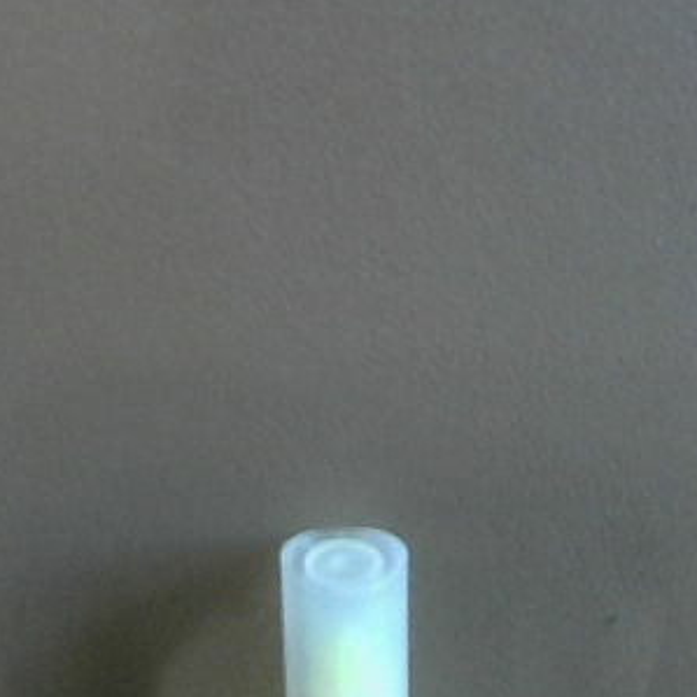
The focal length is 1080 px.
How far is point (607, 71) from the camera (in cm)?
12.9
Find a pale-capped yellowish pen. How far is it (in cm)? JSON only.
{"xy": [348, 663], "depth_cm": 13.5}
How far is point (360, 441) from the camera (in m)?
0.138
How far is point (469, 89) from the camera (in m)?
0.129
